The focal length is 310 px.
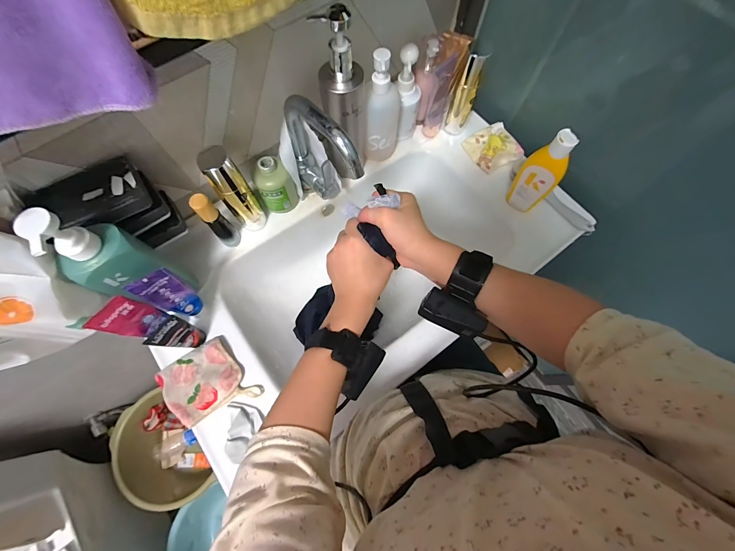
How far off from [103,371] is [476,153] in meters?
1.287

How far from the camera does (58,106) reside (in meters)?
0.245

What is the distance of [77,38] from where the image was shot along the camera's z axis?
22.0 centimetres

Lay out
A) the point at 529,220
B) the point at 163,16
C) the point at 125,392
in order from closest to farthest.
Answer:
the point at 163,16 → the point at 529,220 → the point at 125,392

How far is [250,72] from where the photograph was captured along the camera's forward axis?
49.0 cm

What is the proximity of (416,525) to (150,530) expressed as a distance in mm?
1312

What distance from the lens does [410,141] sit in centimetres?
70.2

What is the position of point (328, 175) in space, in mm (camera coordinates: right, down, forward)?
(-71, -186, 580)

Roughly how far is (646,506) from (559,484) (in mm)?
45

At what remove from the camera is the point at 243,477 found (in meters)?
0.258

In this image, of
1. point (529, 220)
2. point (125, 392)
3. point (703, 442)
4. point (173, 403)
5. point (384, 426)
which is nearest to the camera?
point (703, 442)

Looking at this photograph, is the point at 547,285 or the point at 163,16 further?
the point at 547,285

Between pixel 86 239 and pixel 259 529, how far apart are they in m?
0.363

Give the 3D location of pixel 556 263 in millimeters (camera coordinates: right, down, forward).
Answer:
(499, -31, 825)

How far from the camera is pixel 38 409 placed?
0.902 metres

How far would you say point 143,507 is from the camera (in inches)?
42.01

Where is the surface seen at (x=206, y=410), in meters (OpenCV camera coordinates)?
(-0.260, 0.219, 0.508)

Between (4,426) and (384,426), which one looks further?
(4,426)

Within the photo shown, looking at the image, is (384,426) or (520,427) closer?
(520,427)

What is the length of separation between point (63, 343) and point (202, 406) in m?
0.217

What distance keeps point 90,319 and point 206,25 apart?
0.370 metres

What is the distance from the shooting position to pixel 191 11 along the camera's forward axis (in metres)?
0.240

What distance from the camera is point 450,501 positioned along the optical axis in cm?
24.6
